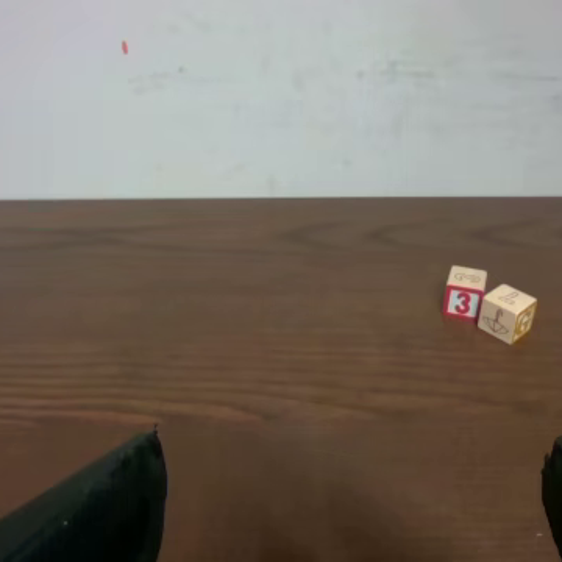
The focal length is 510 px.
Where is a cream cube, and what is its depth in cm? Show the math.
Location: (511, 305)
Edges: (483, 303), (531, 325)
Span in the image = sqrt((531 - 483)**2 + (325 - 303)**2) = 53 px
Actual span ~ 4.0 cm
Depth = focal length * actual span / span in the image = 510 * 4.0 / 53 = 38.5 cm
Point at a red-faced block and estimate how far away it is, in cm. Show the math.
Location: (465, 281)
Edges: (460, 317), (468, 269)
Span in the image = sqrt((468 - 460)**2 + (317 - 269)**2) = 49 px
Actual span ~ 3.9 cm
Depth = focal length * actual span / span in the image = 510 * 3.9 / 49 = 40.6 cm
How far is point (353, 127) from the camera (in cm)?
57.2
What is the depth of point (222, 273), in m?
0.469
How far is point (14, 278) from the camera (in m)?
0.460
